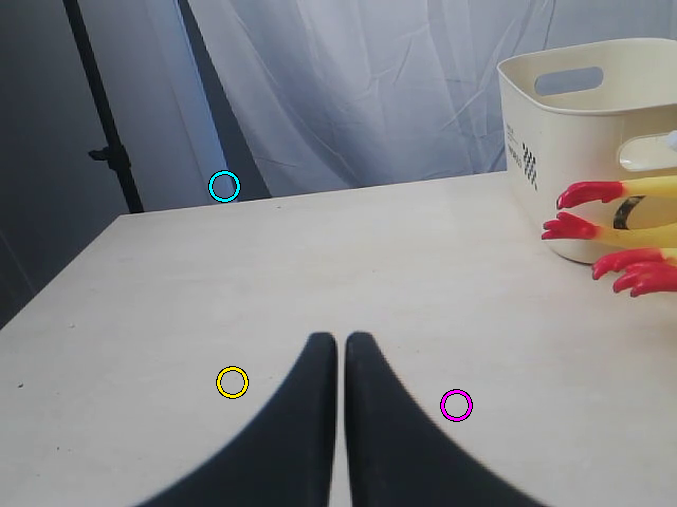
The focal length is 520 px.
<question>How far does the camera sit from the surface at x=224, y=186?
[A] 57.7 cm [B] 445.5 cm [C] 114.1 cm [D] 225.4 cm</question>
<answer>C</answer>
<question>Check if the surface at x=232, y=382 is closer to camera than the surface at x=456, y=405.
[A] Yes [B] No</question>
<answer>B</answer>
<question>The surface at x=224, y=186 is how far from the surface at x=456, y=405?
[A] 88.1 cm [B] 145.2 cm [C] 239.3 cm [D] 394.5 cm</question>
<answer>A</answer>
